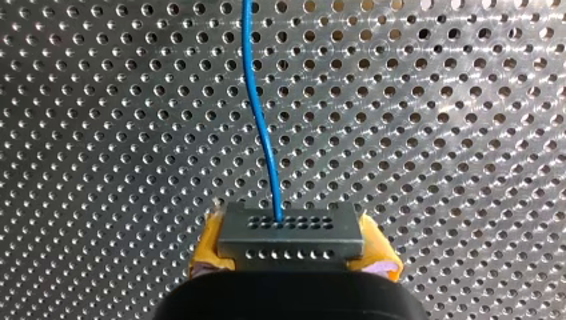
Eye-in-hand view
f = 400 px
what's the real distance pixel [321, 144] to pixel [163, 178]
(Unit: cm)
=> around 14.2 centimetres
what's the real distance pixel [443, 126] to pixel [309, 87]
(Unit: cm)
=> around 10.6 centimetres
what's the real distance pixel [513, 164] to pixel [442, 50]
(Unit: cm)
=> around 10.6 centimetres
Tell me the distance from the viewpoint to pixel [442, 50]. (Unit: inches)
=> around 11.2 inches
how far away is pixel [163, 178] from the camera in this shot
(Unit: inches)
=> around 14.0 inches
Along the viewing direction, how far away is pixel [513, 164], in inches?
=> around 12.2 inches
